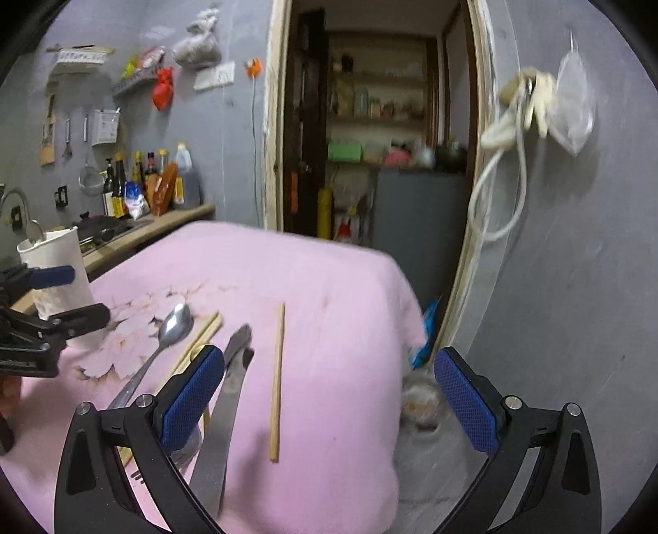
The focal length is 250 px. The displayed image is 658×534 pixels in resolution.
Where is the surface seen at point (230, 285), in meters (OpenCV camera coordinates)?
(-0.129, 0.015, 0.323)

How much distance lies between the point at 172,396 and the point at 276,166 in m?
0.844

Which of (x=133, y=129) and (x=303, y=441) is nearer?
(x=303, y=441)

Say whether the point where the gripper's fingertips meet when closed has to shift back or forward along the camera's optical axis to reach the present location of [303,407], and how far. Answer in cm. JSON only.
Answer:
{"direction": "forward", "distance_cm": 3.6}

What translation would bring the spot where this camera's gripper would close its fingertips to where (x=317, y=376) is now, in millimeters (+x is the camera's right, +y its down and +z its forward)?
(-8, 46, 65)

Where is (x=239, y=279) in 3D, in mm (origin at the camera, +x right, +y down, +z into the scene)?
(-120, 8, 336)

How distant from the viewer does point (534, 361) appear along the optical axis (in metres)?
0.462

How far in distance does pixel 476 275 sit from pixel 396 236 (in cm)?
46.2

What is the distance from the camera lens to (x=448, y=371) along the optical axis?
90 mm

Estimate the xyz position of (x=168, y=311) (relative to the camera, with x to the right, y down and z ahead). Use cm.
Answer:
(-19.0, 4.5, 26.0)

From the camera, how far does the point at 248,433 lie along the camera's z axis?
0.140 meters

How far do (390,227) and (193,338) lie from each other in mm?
1061

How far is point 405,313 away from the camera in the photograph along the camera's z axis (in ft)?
1.616

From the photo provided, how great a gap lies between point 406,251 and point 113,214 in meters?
1.324

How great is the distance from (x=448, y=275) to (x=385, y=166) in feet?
2.071

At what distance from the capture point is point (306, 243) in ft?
1.515

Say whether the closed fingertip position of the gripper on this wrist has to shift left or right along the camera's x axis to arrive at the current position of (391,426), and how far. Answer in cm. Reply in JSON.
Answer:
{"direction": "right", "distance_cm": 5.0}

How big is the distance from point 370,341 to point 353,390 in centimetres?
6.5

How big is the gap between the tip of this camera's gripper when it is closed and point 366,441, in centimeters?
8.1

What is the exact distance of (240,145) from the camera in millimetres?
756

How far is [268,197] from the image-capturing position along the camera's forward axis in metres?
0.836

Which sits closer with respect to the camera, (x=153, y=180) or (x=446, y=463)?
(x=446, y=463)

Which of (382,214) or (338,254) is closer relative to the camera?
(338,254)

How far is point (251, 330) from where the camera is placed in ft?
0.803

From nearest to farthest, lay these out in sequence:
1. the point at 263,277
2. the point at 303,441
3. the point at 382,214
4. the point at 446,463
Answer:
1. the point at 303,441
2. the point at 263,277
3. the point at 446,463
4. the point at 382,214

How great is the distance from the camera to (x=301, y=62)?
118.5cm

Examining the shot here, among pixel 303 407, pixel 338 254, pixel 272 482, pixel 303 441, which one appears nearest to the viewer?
pixel 272 482
